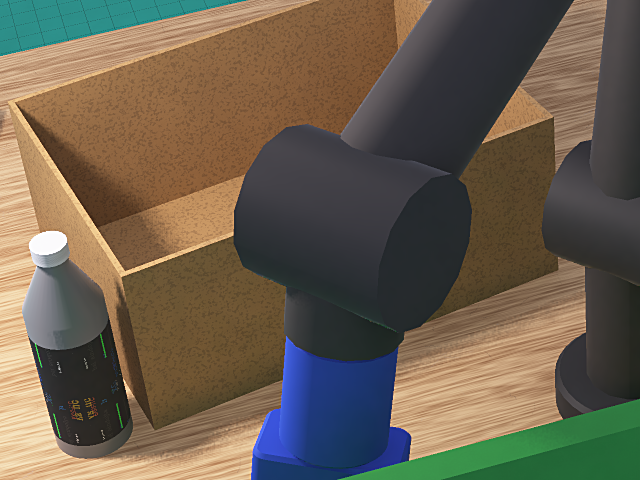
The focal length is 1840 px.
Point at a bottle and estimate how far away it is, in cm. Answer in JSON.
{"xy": [75, 353], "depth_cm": 147.7}
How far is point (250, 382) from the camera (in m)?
1.586
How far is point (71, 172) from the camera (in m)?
1.750
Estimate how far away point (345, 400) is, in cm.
109.2
